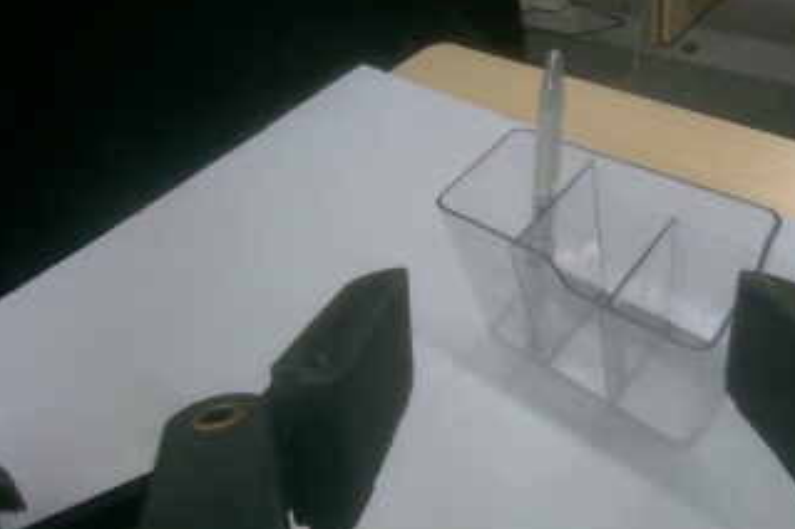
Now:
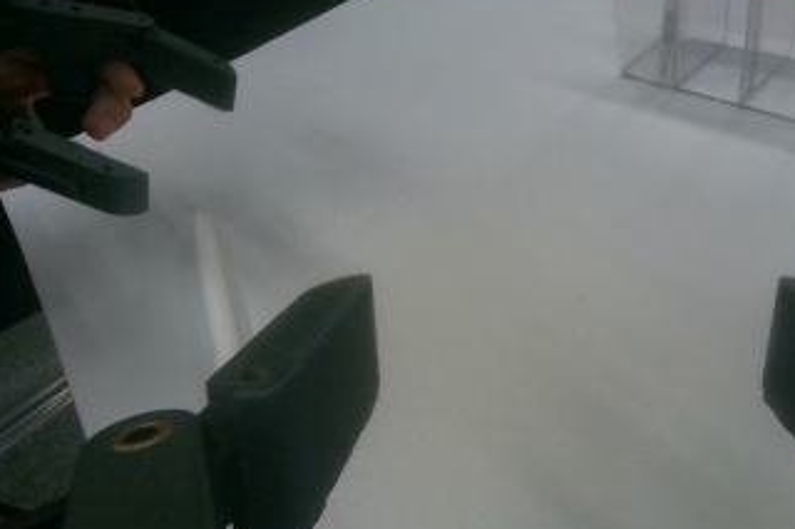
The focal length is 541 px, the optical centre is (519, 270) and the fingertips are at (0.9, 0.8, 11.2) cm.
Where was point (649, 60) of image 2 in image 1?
[515, 323]
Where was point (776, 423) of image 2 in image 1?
out of view
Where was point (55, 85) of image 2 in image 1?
out of view
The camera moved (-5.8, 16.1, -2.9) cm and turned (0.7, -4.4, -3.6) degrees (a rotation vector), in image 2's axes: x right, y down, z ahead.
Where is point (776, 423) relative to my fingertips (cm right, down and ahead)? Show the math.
Same point in image 1: out of view, so can't triangulate
Depth by eye ≈ 17.9 cm
Right of the camera = (x - centre x) * depth / focal length = (776 - 519) * 17.9 / 541 = 8.5 cm
Down from the camera = (y - centre y) * depth / focal length = (423 - 270) * 17.9 / 541 = 5.1 cm
From the fingertips = (right, down, depth) - fingertips = (8.5, 5.1, 17.9) - (0.9, 0.8, 11.2) = (7.6, 4.3, 6.7) cm
If I closed now, would that point be between the fingertips? no
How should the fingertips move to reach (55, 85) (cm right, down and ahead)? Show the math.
Same point in image 1: out of view, so can't triangulate
Depth by eye ≈ 23.4 cm
Right of the camera ≈ -20.3 cm
Down from the camera ≈ -8.1 cm
From the fingertips = (right, down, depth) - fingertips = (-20.3, -8.1, 23.4) - (0.9, 0.8, 11.2) = (-21.2, -8.9, 12.2) cm
If I closed now, would that point be between the fingertips? no
